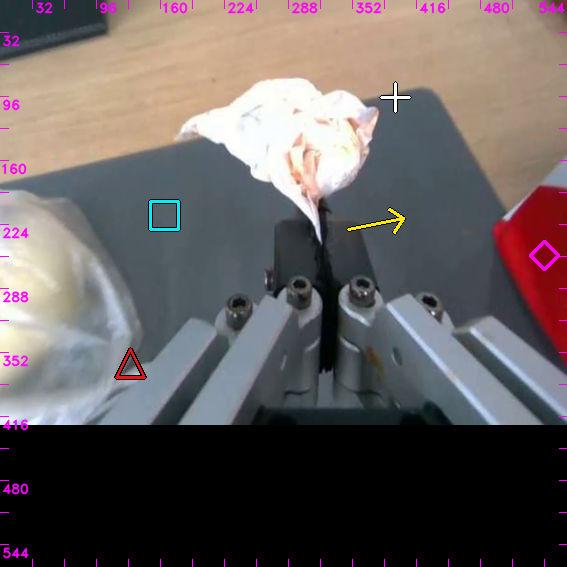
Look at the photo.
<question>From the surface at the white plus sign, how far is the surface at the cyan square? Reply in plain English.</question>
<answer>~8.4 inches</answer>
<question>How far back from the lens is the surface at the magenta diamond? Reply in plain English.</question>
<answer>Around 6.6 inches.</answer>
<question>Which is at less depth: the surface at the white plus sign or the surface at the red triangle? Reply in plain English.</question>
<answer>The surface at the red triangle is nearer.</answer>
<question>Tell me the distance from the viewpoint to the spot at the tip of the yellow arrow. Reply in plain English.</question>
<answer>Looks like 8.6 inches.</answer>
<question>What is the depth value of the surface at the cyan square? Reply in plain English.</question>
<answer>Depth: 8.8 inches.</answer>
